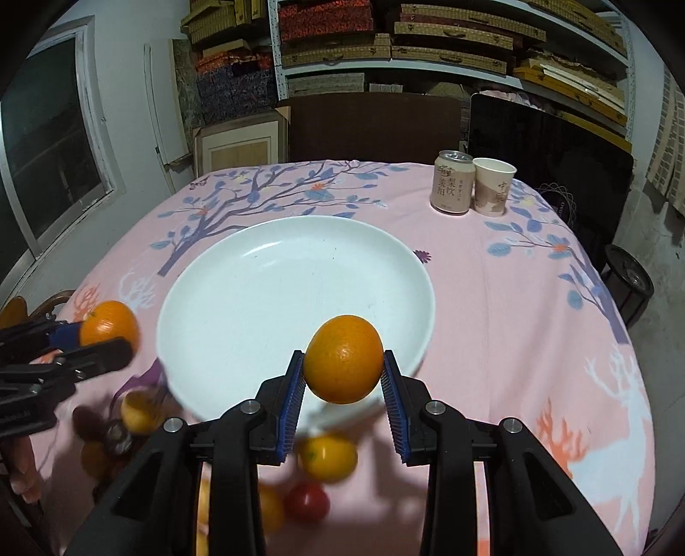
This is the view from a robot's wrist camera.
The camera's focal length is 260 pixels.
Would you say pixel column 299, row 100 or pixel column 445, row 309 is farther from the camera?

pixel column 299, row 100

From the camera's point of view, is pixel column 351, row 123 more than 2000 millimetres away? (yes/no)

No

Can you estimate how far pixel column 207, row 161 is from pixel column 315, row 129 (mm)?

683

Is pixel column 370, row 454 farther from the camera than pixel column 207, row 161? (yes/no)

No

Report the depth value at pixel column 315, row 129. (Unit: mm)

1122

